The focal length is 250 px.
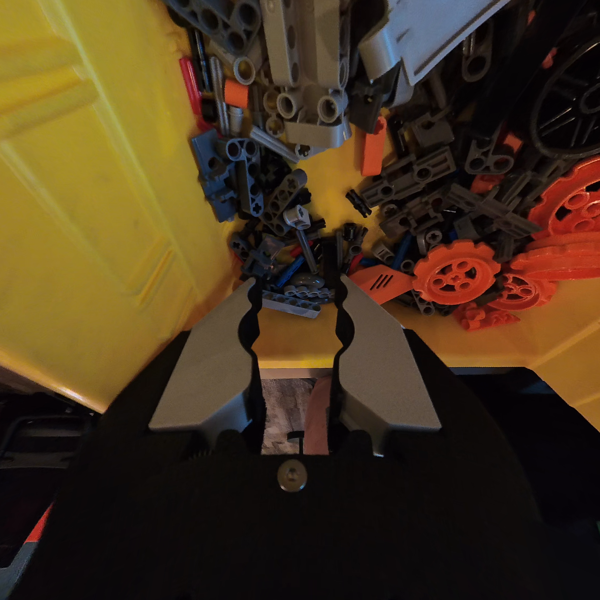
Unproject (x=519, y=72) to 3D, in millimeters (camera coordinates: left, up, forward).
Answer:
(-60, 62, 69)

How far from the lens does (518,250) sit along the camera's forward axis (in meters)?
0.125

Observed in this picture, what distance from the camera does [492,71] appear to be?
8.1cm

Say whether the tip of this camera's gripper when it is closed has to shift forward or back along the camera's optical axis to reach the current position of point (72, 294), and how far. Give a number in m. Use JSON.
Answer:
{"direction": "back", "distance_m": 0.097}

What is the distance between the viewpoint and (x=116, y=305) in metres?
0.067

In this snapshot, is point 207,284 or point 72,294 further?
point 207,284

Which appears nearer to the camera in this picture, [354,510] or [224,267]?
[354,510]

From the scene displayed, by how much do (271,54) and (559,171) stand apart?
0.112 m

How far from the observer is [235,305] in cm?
10.7

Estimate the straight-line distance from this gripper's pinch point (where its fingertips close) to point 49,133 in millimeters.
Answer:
116

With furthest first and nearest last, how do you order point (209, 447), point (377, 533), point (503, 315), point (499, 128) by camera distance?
point (503, 315) > point (499, 128) > point (209, 447) > point (377, 533)

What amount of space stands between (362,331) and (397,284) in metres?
0.068

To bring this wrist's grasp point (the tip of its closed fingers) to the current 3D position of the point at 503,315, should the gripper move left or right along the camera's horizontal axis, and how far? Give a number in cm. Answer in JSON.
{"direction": "right", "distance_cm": 13.2}

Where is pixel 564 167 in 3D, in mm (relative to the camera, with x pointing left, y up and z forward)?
(-100, 50, 95)

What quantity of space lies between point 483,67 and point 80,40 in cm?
10.9

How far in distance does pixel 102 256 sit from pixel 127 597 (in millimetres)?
64

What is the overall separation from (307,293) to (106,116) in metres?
0.120

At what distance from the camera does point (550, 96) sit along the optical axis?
0.074 m

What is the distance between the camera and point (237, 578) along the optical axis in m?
0.038

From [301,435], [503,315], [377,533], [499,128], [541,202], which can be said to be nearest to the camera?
[377,533]

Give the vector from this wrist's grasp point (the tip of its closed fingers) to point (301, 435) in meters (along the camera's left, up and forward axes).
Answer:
(-0.020, -1.565, 2.729)

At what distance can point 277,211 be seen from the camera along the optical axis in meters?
0.120

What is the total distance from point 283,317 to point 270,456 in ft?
0.398

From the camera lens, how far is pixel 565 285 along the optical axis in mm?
137

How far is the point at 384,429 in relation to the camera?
0.205 feet

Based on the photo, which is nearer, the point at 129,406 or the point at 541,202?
the point at 129,406

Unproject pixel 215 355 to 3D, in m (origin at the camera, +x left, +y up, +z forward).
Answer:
(0.028, -0.018, 0.083)
